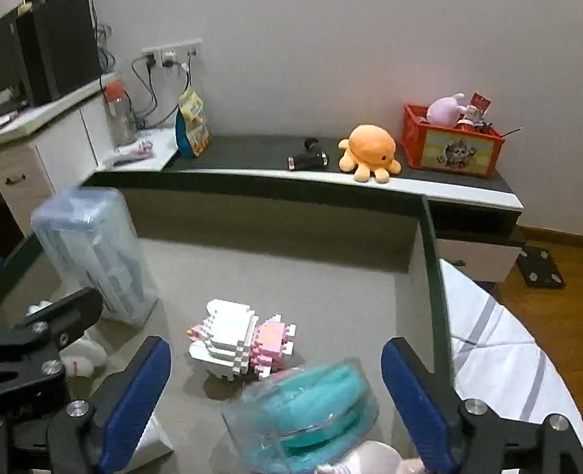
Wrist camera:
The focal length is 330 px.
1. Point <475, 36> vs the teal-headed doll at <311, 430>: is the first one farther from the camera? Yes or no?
Yes.
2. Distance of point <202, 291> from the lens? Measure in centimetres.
Roughly 22.2 cm.
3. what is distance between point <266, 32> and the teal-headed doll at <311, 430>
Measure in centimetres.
Roughly 117.4 cm.
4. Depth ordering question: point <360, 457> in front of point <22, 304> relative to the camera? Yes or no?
Yes.
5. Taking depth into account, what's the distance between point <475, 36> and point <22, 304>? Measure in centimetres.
Roughly 135.1 cm.
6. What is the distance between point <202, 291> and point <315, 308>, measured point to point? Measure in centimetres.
Roughly 8.0 cm.
